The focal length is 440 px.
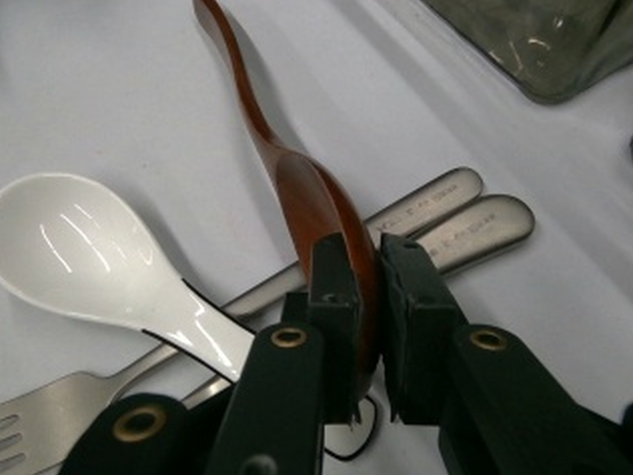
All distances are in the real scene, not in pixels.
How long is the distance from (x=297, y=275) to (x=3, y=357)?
101 millimetres

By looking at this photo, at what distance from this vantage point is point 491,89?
0.512 feet

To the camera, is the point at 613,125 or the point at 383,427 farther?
the point at 613,125

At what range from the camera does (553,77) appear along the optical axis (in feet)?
0.46

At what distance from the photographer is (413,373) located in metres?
0.07

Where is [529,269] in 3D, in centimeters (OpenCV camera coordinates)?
(6.3, 0.9, 12.7)

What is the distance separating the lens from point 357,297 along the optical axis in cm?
7.6

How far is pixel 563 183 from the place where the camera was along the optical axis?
13.6 cm

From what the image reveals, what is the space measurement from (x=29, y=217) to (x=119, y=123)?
57 millimetres

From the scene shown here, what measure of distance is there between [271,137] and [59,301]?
0.281 ft

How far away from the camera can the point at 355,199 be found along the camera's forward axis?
14.6cm

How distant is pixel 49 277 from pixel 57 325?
18mm

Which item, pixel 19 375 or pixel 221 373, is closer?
pixel 221 373

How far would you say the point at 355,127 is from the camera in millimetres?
158

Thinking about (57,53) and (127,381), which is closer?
(127,381)

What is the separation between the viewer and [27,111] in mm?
191

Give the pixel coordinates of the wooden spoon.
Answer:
[305,191]

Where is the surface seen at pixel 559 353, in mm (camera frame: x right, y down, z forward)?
(65, 31, 116)
